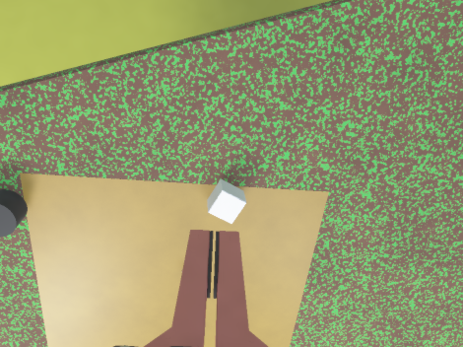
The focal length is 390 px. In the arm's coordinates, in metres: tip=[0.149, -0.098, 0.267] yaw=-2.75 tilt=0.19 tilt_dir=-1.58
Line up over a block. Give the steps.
Block: pixel (226, 201)
Spot straight below the gripper: (201, 100)
Gap right in the image ≈ 0.025 m
Gap up in the image ≈ -0.087 m
Image right, in the arm's axes = (cos(yaw), sin(yaw)) = (cos(-2.75), sin(-2.75)) = (-0.924, -0.382)
Image up, in the arm's axes = (-sin(yaw), cos(yaw)) = (0.382, -0.924)
Move = gap right * image right + gap up * image up = 0.025 * (-0.924, -0.382) + (-0.087) * (0.382, -0.924) = (-0.056, 0.071) m
Target = tip + move = (0.149, -0.098) + (-0.056, 0.071) = (0.093, -0.027) m
Distance to move = sqrt((-0.056)^2 + 0.071^2) = 0.090 m
Lined up to begin with (within 0.02 m)? 0.090 >= 0.02, so no
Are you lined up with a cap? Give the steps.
Cap: pixel (1, 213)
Spot straight below the gripper: (201, 100)
Gap right in the image ≈ -0.184 m
Gap up in the image ≈ -0.102 m
Image right, in the arm's axes = (cos(yaw), sin(yaw)) = (cos(-2.75), sin(-2.75)) = (-0.924, -0.382)
Image up, in the arm's axes = (-sin(yaw), cos(yaw)) = (0.382, -0.924)
Move = gap right * image right + gap up * image up = -0.184 * (-0.924, -0.382) + (-0.102) * (0.382, -0.924) = (0.131, 0.165) m
Target = tip + move = (0.149, -0.098) + (0.131, 0.165) = (0.280, 0.067) m
Distance to move = sqrt(0.131^2 + 0.165^2) = 0.211 m
Lined up (within 0.02 m)? 0.211 >= 0.02, so no
